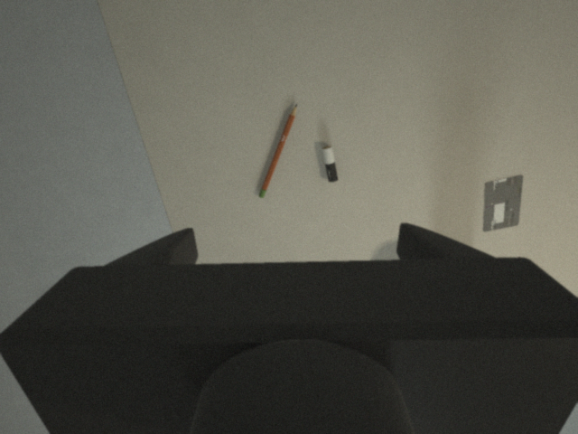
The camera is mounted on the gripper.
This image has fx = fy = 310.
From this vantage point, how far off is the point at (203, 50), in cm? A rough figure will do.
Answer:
38 cm
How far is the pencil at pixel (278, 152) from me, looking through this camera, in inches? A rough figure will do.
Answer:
17 in
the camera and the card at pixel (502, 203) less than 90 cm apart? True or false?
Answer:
true
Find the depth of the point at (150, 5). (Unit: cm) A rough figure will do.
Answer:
36 cm
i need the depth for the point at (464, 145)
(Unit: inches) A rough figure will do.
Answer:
17 in
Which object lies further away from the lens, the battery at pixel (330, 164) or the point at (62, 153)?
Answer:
the point at (62, 153)
